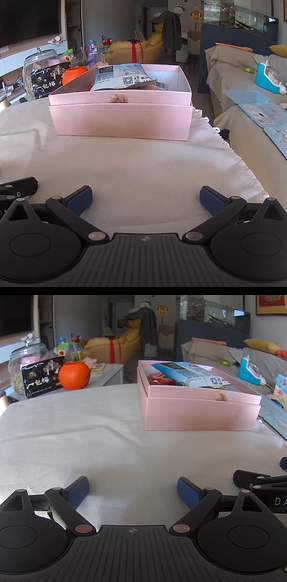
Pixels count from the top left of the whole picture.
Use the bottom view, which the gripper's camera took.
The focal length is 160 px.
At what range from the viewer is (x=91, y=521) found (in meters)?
0.12

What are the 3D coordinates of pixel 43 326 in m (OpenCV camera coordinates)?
(-1.545, -1.812, 1.806)

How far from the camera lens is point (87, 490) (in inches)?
5.36

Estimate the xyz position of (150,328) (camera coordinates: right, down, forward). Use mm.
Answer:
(98, -1283, 1626)

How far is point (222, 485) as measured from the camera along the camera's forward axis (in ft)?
0.52

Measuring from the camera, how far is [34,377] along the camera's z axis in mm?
620

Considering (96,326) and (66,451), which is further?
(96,326)

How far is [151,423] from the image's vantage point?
0.23 metres

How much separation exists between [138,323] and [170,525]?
2.08m

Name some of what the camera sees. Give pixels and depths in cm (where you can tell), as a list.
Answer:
- black snack bag (43, 377): 65.0 cm
- pink box (200, 411): 22.9 cm
- glass jar (16, 371)
- orange pumpkin pot (74, 375): 63.5 cm

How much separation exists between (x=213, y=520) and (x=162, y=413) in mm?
179

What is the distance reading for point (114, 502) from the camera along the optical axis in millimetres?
138

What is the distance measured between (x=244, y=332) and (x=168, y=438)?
2.30 m

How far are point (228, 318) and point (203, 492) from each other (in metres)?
2.39

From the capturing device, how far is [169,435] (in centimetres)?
22.8

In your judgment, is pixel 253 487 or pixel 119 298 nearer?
pixel 253 487

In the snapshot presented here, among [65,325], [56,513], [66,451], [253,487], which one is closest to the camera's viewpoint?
[56,513]

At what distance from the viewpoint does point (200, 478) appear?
167mm
